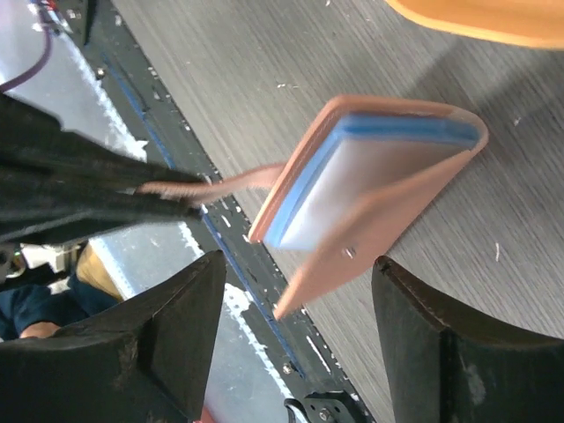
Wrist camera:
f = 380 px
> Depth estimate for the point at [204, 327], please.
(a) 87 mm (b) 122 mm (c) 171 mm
b
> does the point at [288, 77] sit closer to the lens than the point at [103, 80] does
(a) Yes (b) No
a
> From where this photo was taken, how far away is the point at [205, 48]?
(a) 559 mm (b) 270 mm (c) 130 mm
b
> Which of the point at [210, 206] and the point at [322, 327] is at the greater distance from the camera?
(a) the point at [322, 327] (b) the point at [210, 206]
b
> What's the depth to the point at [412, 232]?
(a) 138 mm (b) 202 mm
b
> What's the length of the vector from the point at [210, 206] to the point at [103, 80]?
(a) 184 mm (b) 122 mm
a
